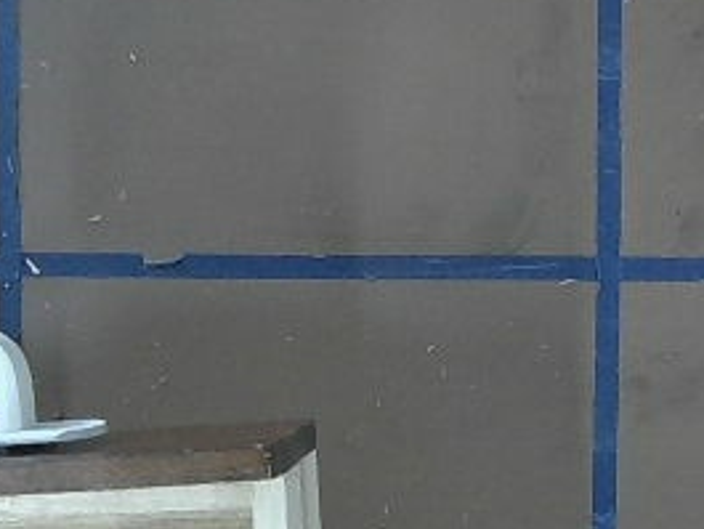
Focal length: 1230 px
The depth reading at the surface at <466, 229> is 499 mm.
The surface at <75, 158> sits 516 mm from the camera.
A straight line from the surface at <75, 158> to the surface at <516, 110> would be 178 mm long.
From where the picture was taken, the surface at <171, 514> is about 384 mm away.
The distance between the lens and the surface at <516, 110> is 497 mm.
